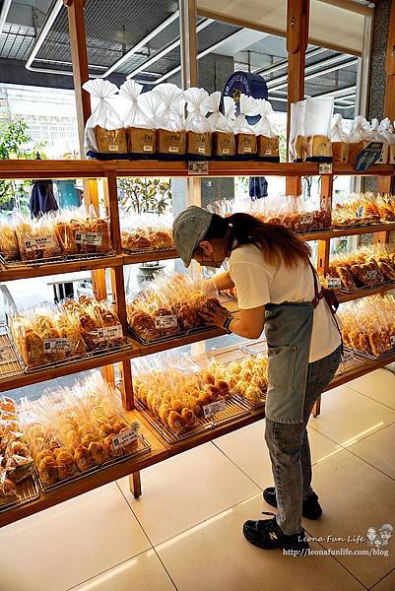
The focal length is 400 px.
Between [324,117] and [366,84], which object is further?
[366,84]

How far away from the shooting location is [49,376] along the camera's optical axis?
62.2 inches

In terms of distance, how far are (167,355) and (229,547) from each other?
3.24 ft

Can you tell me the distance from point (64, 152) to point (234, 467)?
1.97m

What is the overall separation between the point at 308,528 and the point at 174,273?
1.44 metres

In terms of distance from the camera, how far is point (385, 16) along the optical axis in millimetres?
3117

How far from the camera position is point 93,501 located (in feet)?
7.14

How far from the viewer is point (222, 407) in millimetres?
2006

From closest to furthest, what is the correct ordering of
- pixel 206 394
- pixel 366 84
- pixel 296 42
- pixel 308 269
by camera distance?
1. pixel 308 269
2. pixel 206 394
3. pixel 296 42
4. pixel 366 84

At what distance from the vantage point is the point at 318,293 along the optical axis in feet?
5.46

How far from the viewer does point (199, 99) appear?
183 cm

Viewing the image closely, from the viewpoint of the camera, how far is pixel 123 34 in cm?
280

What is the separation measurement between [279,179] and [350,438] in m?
1.78

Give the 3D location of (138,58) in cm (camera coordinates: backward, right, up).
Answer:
(-286, -42, 168)

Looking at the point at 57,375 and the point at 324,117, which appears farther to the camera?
the point at 324,117

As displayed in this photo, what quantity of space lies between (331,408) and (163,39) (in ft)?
9.39

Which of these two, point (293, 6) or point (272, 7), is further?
point (272, 7)

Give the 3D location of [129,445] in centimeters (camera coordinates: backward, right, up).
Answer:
(-174, -29, -65)

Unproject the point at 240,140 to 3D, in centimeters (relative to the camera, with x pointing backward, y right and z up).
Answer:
(-199, 21, 76)

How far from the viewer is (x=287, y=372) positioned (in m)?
1.58

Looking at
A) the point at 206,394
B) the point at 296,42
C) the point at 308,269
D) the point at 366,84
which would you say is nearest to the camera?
the point at 308,269

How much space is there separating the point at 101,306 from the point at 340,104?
3.37 meters

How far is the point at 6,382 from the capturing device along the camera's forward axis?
1.50 meters
